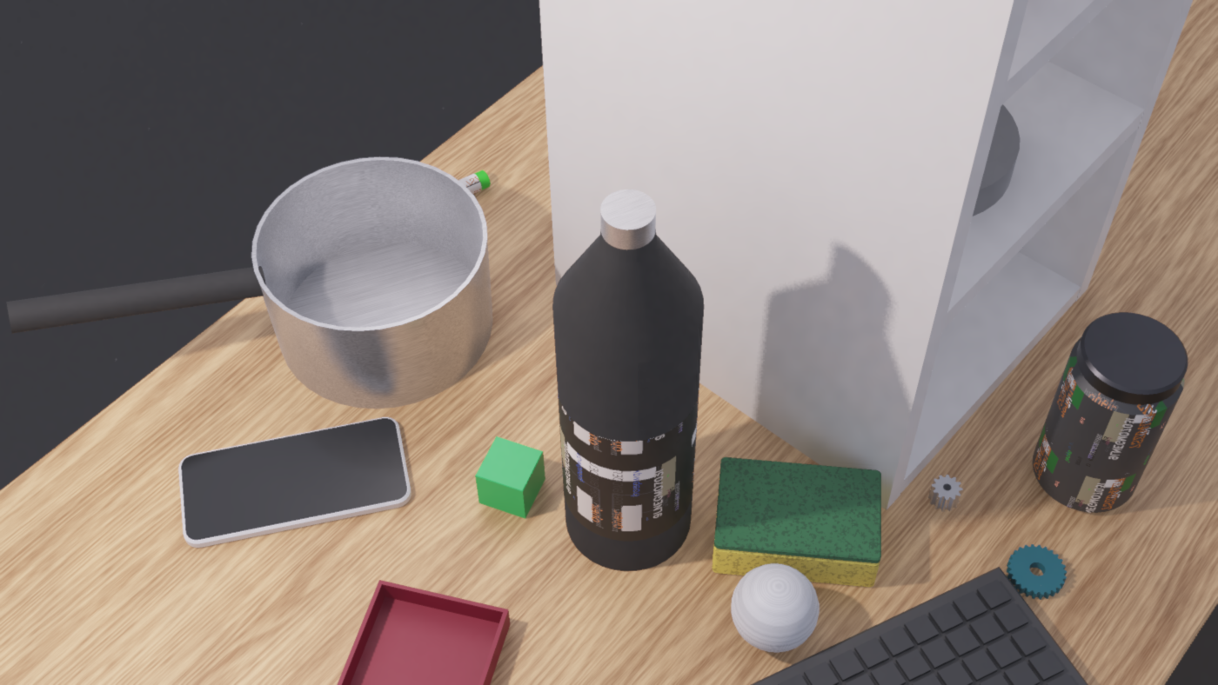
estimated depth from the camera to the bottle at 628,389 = 86.9 cm
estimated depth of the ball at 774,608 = 95.3 cm
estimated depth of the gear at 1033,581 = 101.5 cm
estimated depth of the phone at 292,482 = 106.9 cm
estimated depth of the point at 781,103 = 87.0 cm
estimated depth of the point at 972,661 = 96.8 cm
